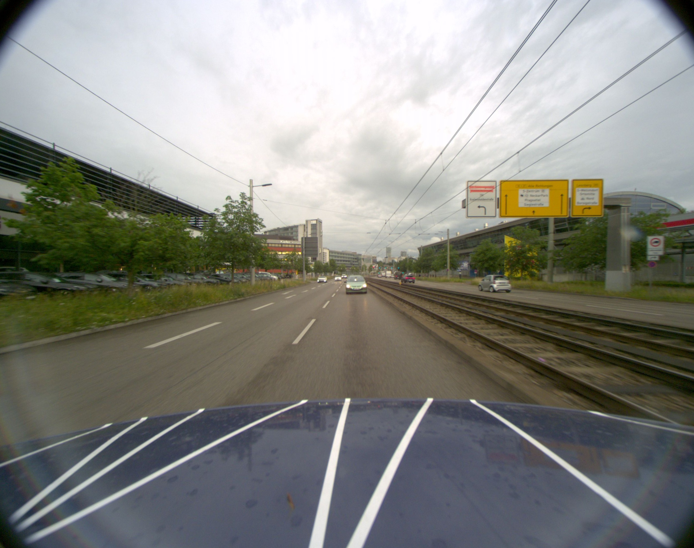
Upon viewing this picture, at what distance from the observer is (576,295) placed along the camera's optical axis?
1964cm

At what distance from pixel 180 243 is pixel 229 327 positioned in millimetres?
6437

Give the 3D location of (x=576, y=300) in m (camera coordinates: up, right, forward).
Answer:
(-1.53, 14.57, 15.55)

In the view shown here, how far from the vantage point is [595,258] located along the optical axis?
2255 cm

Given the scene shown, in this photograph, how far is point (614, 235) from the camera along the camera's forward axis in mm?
18493

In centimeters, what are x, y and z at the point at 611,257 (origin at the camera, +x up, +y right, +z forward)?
(147, 2014, 1867)

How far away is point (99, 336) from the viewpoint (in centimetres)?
761

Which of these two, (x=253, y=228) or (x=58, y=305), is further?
(x=253, y=228)

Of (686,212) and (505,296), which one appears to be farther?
(686,212)

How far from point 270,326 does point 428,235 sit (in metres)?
21.1

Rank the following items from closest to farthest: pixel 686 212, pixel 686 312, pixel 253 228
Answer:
pixel 686 312 → pixel 253 228 → pixel 686 212

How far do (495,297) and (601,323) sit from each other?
922 cm

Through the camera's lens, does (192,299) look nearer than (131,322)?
No

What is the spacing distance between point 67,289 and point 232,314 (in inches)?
399

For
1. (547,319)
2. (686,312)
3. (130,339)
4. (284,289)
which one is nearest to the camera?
(130,339)

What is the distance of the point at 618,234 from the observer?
18.0m

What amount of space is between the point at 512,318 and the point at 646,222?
2169 centimetres

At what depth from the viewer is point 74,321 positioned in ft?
24.7

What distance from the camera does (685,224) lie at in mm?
36262

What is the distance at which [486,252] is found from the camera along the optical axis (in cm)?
4249

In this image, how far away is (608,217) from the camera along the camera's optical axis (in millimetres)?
20933

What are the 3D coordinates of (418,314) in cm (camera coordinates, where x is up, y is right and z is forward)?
(-153, 289, 1002)

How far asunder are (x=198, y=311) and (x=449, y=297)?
50.7 ft
